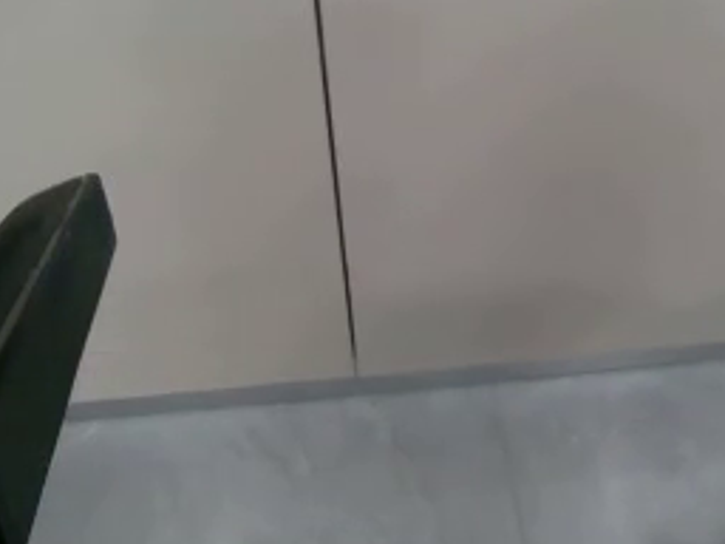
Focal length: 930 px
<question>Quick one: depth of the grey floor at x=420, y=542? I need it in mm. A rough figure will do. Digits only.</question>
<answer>731</answer>
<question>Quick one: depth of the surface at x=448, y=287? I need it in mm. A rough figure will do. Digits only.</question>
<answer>611</answer>
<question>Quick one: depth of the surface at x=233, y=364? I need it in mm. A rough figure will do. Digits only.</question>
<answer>660</answer>
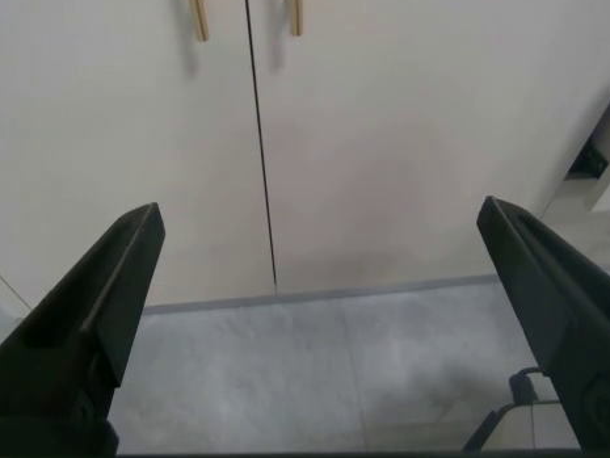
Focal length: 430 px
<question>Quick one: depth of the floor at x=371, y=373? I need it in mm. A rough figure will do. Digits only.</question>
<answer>722</answer>
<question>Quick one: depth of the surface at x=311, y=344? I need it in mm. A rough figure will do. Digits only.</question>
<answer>757</answer>
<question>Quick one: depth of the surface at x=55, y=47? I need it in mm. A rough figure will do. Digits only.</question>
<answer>344</answer>
